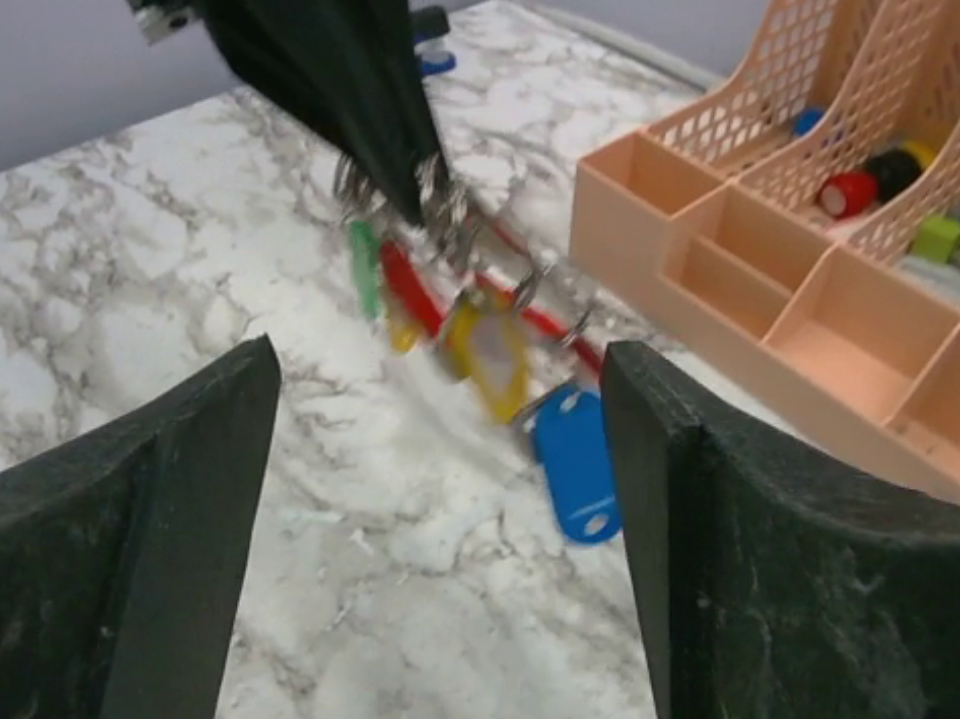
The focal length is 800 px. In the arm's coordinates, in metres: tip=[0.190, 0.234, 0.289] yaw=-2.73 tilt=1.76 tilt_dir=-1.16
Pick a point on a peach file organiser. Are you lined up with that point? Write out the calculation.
Peach file organiser: pixel (902, 380)
Spot straight below the gripper: below the picture
Offset right in the picture ≈ 0.269 m
Offset up in the picture ≈ 0.212 m
Picture right, in the arm's axes = (cos(yaw), sin(yaw)) = (cos(-2.73), sin(-2.73)) = (-0.916, -0.400)
Picture up, in the arm's axes = (-sin(yaw), cos(yaw)) = (0.400, -0.916)
Move = offset right · picture right + offset up · picture up = 0.269 · (-0.916, -0.400) + 0.212 · (0.400, -0.916) = (-0.162, -0.302) m
Target = tip + move = (0.190, 0.234) + (-0.162, -0.302) = (0.028, -0.068) m
Length of the move = √((-0.162)² + (-0.302)²) = 0.343 m
Lined up (within 0.02 m)? 0.343 ≥ 0.02, so no
